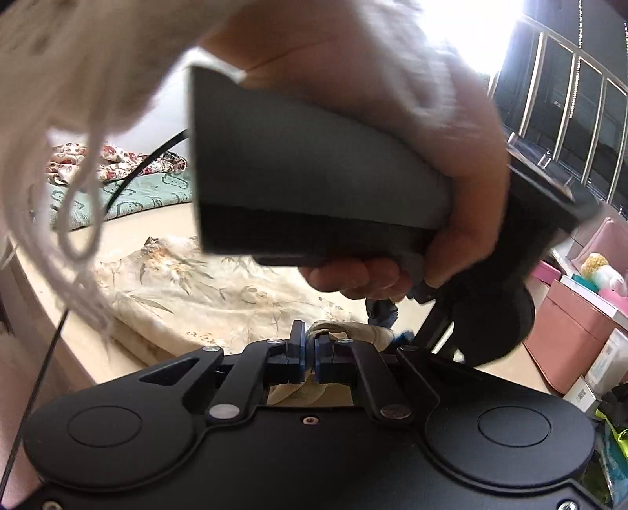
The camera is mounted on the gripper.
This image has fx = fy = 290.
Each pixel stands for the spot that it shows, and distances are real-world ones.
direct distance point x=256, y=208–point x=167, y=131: 65.8 cm
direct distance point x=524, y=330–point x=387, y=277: 7.8 cm
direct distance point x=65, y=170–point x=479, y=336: 48.8 cm
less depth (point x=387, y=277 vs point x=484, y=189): point x=484, y=189
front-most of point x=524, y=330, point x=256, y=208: point x=256, y=208
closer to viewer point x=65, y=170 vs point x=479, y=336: point x=479, y=336
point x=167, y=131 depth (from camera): 57.2 cm
